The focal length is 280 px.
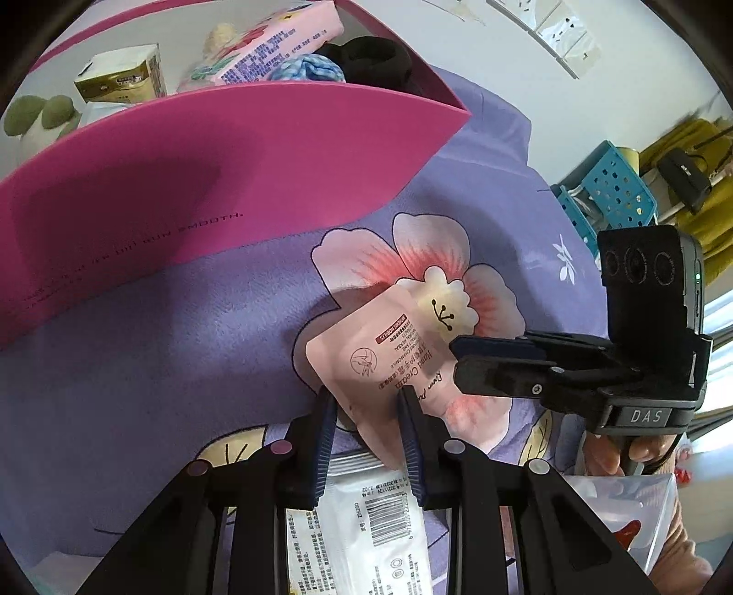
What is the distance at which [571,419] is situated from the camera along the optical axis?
7.19 inches

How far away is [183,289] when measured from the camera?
0.380 feet

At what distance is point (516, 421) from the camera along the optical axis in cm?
16.3

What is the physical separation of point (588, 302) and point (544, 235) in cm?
9.6

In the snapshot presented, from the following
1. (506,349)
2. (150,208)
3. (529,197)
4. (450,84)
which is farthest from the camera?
(529,197)

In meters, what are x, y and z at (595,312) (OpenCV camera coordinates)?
(0.274, -0.011, 0.258)

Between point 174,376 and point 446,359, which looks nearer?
point 174,376

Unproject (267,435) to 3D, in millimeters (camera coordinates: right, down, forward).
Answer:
(-44, 50, 110)

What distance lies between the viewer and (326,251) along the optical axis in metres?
0.15

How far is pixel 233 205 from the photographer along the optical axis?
0.321ft

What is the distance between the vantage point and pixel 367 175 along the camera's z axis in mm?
117

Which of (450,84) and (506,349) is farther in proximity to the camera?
(450,84)

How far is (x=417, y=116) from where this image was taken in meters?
0.08

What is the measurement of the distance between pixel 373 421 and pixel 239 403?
0.198 feet

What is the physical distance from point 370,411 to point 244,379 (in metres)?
0.06

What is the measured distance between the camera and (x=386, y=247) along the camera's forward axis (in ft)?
0.55

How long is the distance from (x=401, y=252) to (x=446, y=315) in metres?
0.05
